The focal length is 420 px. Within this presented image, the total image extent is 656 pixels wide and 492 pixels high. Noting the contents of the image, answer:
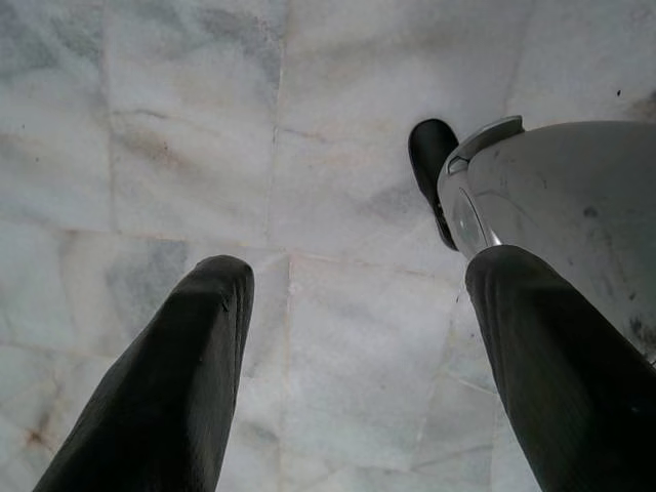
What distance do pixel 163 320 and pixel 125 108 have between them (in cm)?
69.6

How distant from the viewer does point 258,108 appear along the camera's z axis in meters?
0.620

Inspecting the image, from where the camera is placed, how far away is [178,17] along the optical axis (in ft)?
1.974

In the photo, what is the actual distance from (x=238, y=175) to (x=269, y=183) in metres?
0.051

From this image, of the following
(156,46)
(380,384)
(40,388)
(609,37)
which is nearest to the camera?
(609,37)

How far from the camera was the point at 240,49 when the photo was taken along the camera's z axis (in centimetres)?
60.1

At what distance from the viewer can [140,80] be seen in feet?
2.085

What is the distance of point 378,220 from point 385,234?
24mm

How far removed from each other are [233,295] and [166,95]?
652mm

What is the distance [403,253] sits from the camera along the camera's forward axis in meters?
0.650

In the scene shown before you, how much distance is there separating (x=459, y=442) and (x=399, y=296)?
29.1 cm

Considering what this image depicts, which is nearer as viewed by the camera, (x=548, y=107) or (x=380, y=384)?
(x=548, y=107)

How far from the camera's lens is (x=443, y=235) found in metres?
0.622

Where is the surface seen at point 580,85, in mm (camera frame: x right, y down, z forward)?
(329, -220, 555)

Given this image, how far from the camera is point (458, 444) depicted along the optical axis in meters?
0.731

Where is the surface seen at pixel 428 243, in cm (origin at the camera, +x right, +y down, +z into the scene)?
(14.5, -0.9, 63.9)

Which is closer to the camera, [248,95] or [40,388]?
[248,95]

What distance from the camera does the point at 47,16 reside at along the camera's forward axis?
632 mm

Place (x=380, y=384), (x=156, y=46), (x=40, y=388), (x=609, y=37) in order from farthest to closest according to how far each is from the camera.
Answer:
(x=40, y=388)
(x=380, y=384)
(x=156, y=46)
(x=609, y=37)

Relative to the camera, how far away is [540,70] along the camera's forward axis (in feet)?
1.824

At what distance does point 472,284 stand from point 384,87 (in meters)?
0.541

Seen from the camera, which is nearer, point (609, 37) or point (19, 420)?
point (609, 37)

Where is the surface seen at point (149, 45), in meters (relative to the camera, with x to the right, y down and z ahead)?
(-0.279, -0.307, 0.619)
